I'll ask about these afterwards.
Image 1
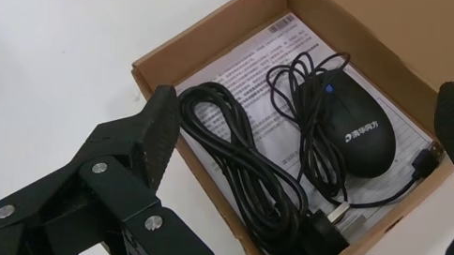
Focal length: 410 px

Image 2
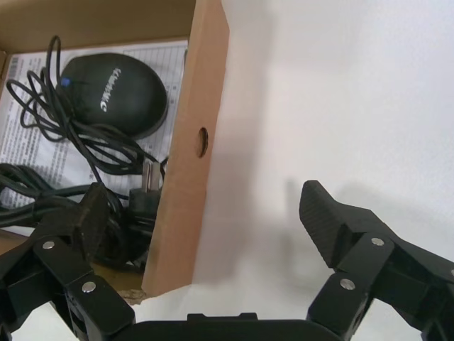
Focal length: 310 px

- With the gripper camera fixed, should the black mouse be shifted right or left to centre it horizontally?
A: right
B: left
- A
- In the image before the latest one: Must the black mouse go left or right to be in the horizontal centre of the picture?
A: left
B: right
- A
